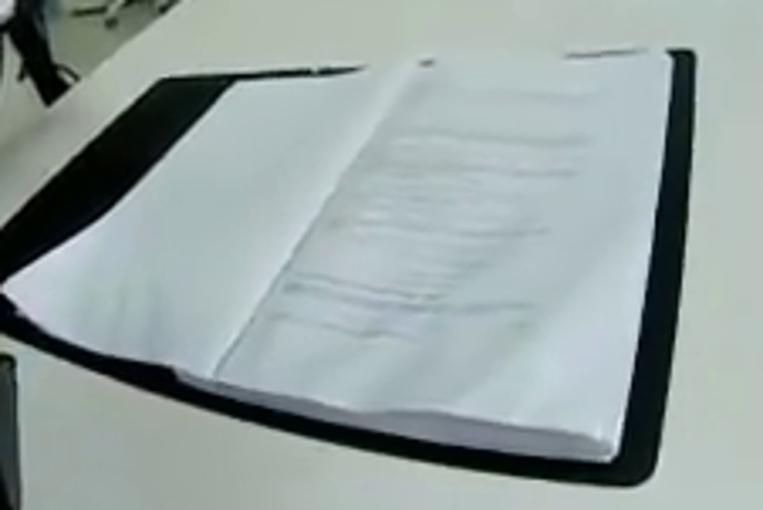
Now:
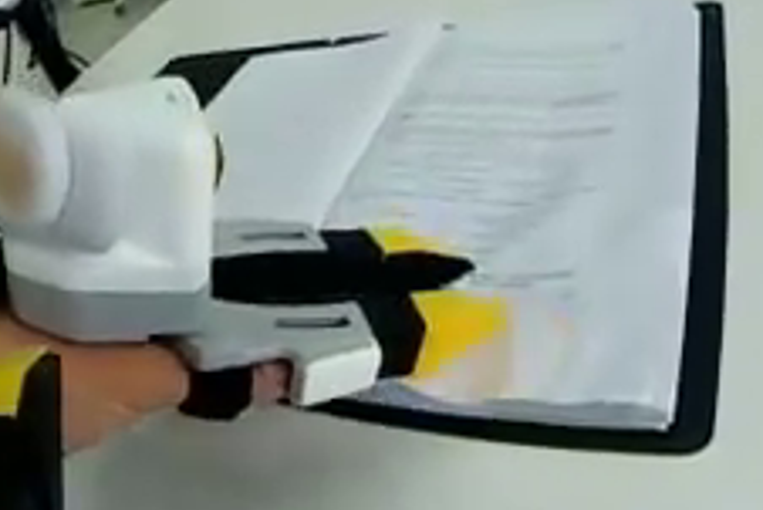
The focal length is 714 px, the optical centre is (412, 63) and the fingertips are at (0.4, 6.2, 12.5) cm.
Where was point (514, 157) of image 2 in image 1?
[482, 192]
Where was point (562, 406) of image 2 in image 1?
[515, 431]
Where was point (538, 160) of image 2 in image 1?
[505, 196]
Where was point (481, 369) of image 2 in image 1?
[439, 394]
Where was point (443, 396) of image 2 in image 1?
[403, 419]
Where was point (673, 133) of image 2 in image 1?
[636, 176]
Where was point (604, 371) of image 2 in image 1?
[555, 402]
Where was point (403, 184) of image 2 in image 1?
[376, 213]
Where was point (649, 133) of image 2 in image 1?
[613, 176]
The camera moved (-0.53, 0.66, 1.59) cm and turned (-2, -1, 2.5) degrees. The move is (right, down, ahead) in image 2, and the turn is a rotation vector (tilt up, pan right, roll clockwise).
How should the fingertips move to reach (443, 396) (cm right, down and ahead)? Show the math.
Same point in image 1: (403, 419)
Lens distortion: too large to triangulate
Estimated depth ≈ 25.1 cm
Right of the camera ≈ 1.2 cm
Down from the camera ≈ 12.7 cm
From the fingertips = (right, down, depth) - fingertips = (1.2, 12.7, 25.1) - (0.4, 6.2, 12.5) = (0.8, 6.5, 12.6) cm
Is that point where the fingertips would close? no
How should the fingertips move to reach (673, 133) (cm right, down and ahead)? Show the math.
Same point in image 1: (636, 176)
Lens distortion: too large to triangulate
Estimated depth ≈ 34.5 cm
Right of the camera ≈ 13.3 cm
Down from the camera ≈ 3.6 cm
From the fingertips = (right, down, depth) - fingertips = (13.3, 3.6, 34.5) - (0.4, 6.2, 12.5) = (12.9, -2.6, 22.0) cm
Is that point where the fingertips would close? no
